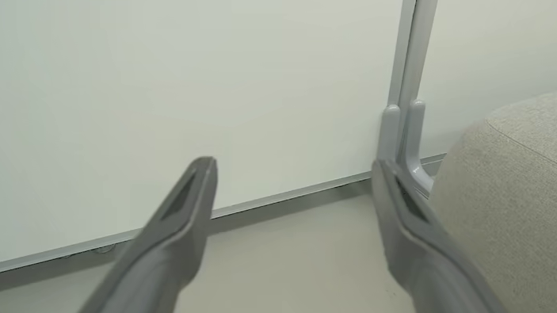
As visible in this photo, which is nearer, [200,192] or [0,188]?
[200,192]

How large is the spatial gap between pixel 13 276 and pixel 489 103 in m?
1.059

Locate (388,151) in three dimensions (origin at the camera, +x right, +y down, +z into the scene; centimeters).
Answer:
(23.7, -1.0, 82.8)

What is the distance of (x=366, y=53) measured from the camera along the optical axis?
2.332 ft

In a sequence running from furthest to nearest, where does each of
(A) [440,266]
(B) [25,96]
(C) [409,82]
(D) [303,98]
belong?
(C) [409,82] > (D) [303,98] > (B) [25,96] > (A) [440,266]

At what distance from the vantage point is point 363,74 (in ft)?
2.398

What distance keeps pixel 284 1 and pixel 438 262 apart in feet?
1.940

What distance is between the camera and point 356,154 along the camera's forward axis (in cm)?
82.3

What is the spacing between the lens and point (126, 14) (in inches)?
20.70

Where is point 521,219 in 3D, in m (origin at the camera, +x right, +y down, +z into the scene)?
(0.298, 0.077, 0.468)

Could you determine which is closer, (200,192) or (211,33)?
(200,192)

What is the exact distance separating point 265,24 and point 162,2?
0.160m

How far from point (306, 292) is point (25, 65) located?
21.79 inches

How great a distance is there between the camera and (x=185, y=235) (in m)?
0.080

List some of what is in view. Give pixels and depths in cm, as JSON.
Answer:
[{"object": "grey upright post", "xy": [416, 36], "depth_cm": 74.2}]

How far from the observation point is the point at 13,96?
1.706 feet

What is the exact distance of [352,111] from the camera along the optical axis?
76.4 cm

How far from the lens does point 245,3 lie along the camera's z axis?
22.92 inches
